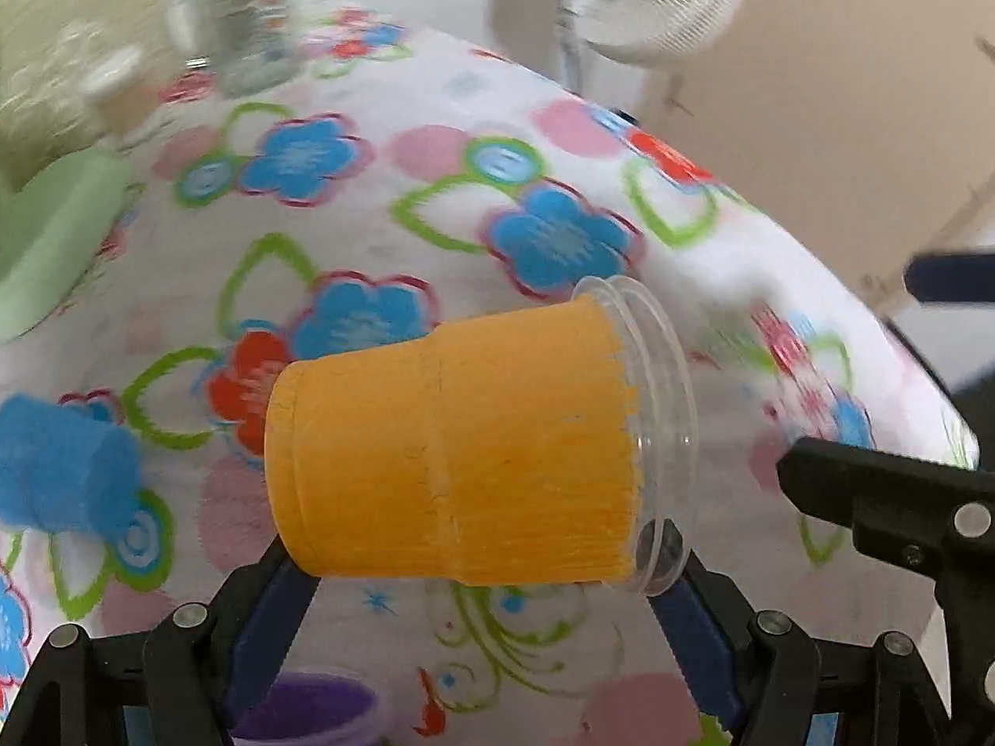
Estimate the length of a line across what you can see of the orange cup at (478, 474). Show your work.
Real span ≈ 5.6 cm
Edges: (474, 587), (485, 316)
Apparent span = √((485 − 474)² + (587 − 316)²) = 271 px
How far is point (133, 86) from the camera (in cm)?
24.8
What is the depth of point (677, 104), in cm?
106.0
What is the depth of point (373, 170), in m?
0.264
